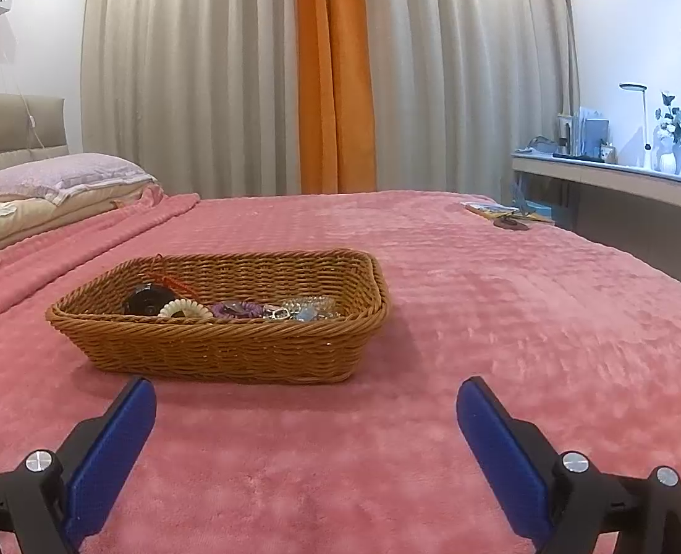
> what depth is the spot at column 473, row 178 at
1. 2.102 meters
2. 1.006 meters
1.
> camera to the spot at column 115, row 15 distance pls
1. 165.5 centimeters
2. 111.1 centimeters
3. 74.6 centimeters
1.
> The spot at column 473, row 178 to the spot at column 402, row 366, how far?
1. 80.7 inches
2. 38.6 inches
1.
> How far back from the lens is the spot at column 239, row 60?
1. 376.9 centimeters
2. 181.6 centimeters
2.
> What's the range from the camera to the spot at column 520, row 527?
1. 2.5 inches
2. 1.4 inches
1.
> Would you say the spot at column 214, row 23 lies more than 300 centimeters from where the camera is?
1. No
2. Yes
1.
